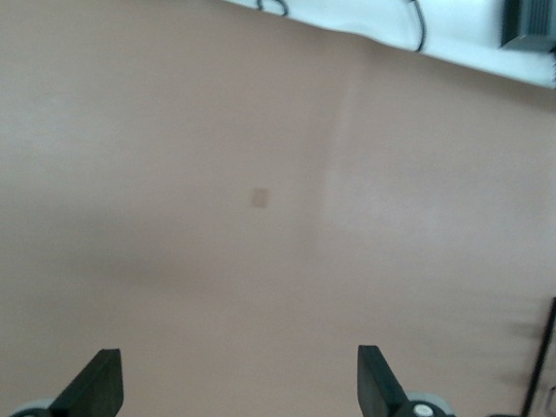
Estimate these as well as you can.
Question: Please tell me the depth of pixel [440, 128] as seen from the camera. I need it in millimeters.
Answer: 627

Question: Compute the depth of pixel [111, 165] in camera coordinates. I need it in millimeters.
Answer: 601

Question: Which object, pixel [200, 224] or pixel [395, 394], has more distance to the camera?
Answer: pixel [200, 224]

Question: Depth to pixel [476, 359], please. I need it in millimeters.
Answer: 636

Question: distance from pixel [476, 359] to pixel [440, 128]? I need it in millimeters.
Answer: 369

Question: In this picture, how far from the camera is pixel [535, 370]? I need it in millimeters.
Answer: 641

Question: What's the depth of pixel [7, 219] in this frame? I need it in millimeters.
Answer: 593

